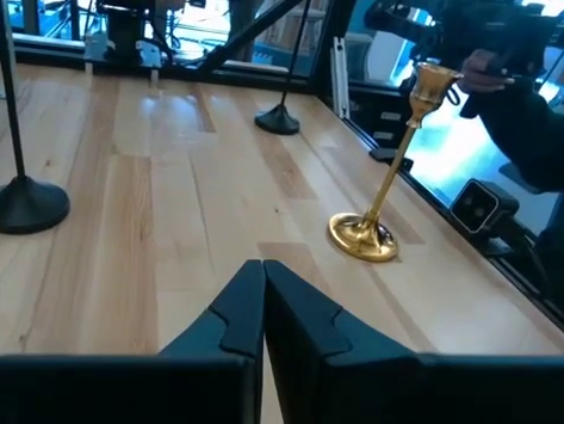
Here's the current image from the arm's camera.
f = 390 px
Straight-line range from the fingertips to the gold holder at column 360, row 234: 27.9cm.
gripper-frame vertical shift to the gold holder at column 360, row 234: Down 8.9cm.
